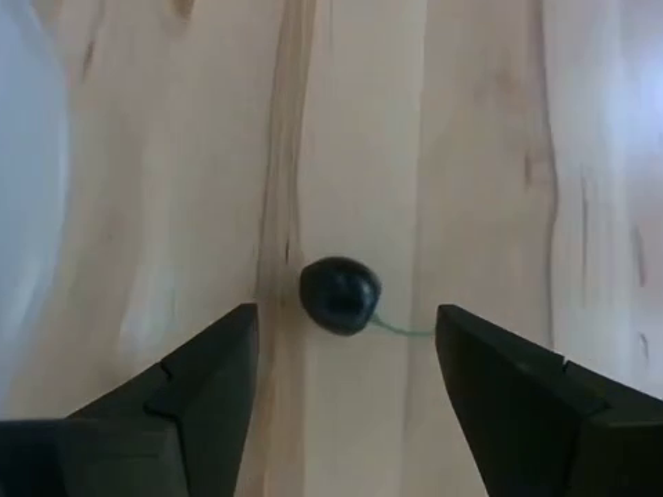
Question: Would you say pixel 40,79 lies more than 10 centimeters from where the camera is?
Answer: Yes.

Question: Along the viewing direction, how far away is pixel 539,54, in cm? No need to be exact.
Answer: Its depth is about 19 centimeters.

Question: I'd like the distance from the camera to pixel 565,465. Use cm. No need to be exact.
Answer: Around 6 centimeters.

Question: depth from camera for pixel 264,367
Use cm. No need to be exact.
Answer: I'd say 15 centimeters.

